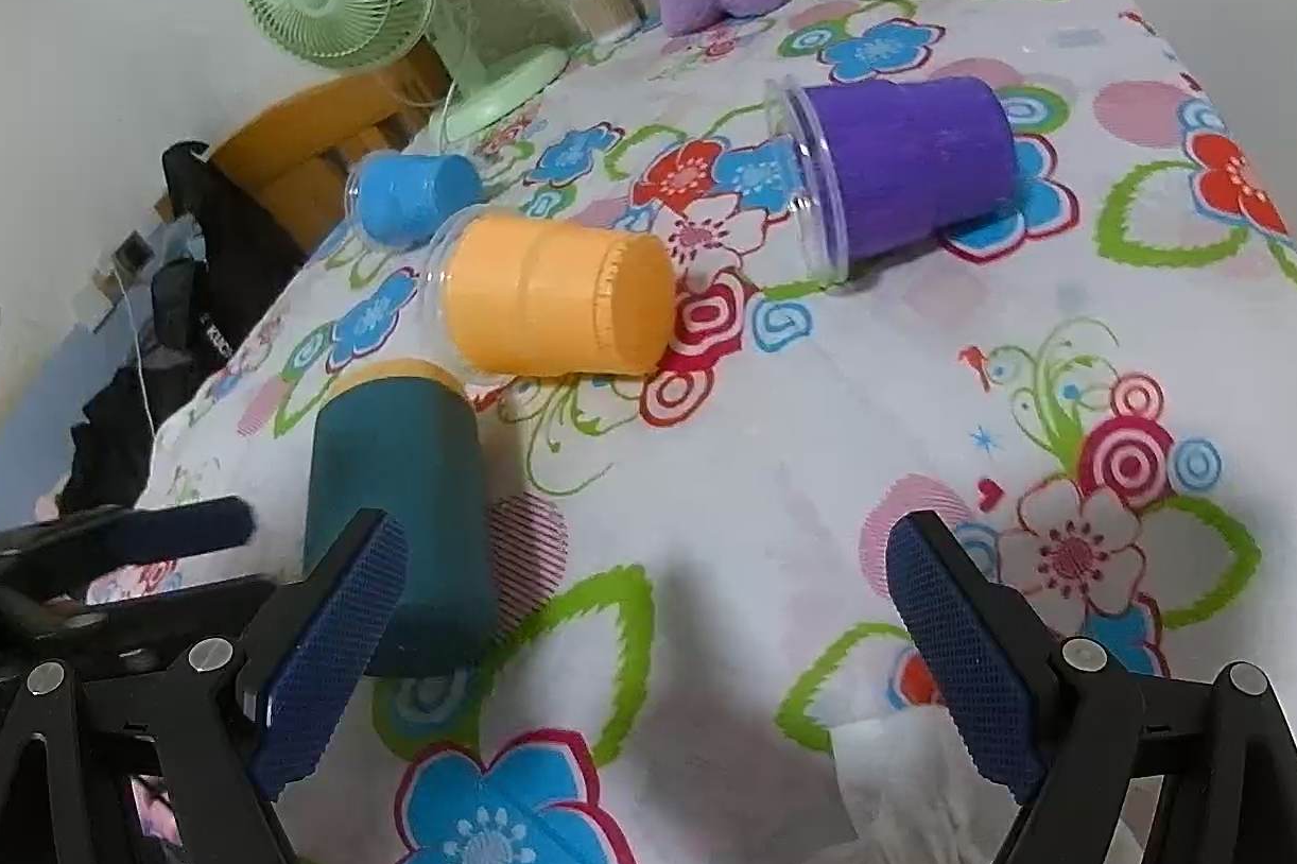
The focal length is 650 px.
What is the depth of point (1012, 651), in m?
0.069
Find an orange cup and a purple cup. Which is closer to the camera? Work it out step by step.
Orange cup: pixel (555, 304), depth ≈ 22.4 cm
Purple cup: pixel (895, 171), depth ≈ 19.3 cm
Compare the depths: 19.3 < 22.4
Closer to the camera: purple cup
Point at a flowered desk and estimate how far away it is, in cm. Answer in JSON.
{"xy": [1181, 418], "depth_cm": 13.6}
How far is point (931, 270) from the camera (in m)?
0.220
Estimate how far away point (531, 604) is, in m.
0.199
